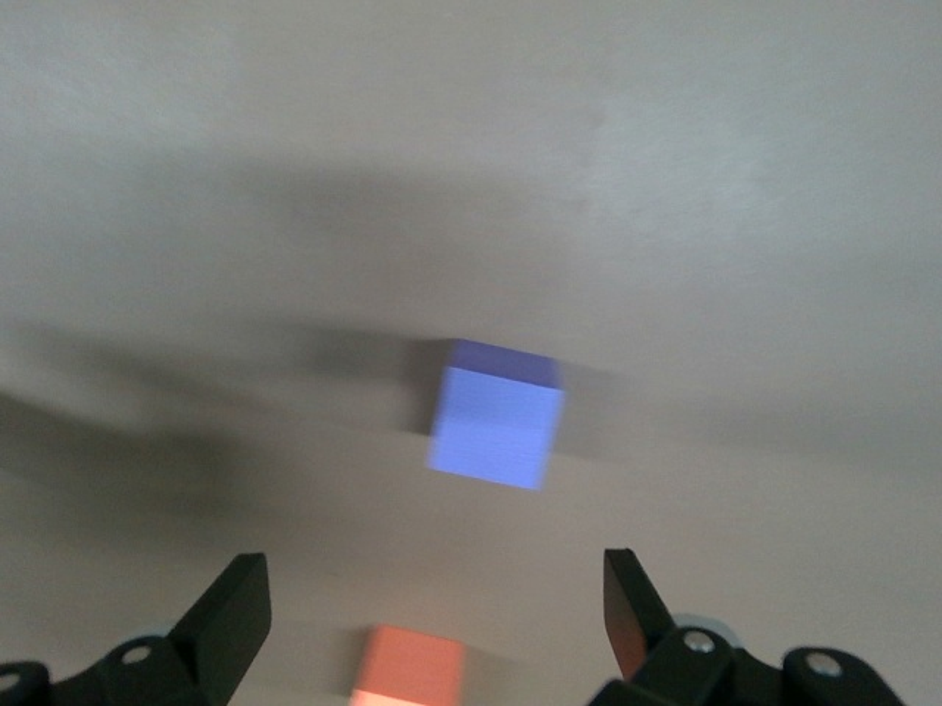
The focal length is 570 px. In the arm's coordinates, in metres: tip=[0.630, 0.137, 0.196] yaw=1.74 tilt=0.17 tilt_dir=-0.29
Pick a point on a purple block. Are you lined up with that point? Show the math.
Purple block: at (499, 427)
Where the gripper would land: (471, 398)
Error right in the picture: about 0.015 m
Error up in the picture: about -0.016 m
Picture right, in the arm's axes = (cos(yaw), sin(yaw)) = (cos(1.74), sin(1.74)) = (-0.168, 0.986)
Picture up, in the arm's axes = (-sin(yaw), cos(yaw)) = (-0.986, -0.168)
Move = error right * picture right + error up * picture up = 0.015 * (-0.168, 0.986) + (-0.016) * (-0.986, -0.168) = (0.013, 0.017) m
Target = tip + move = (0.630, 0.137) + (0.013, 0.017) = (0.643, 0.154) m
Distance to move = sqrt(0.013^2 + 0.017^2) = 0.021 m
Lined up (within 0.02 m)? 0.021 >= 0.02, so no
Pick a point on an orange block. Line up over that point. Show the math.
Orange block: at (414, 667)
Where the gripper would land: (471, 398)
Error right in the picture: about -0.046 m
Error up in the picture: about -0.209 m
Picture right, in the arm's axes = (cos(yaw), sin(yaw)) = (cos(1.74), sin(1.74)) = (-0.168, 0.986)
Picture up, in the arm's axes = (-sin(yaw), cos(yaw)) = (-0.986, -0.168)
Move = error right * picture right + error up * picture up = -0.046 * (-0.168, 0.986) + (-0.209) * (-0.986, -0.168) = (0.214, -0.010) m
Target = tip + move = (0.630, 0.137) + (0.214, -0.010) = (0.844, 0.127) m
Distance to move = sqrt(0.214^2 + (-0.010)^2) = 0.214 m
Lined up before the move (within 0.02 m)? 0.214 >= 0.02, so no
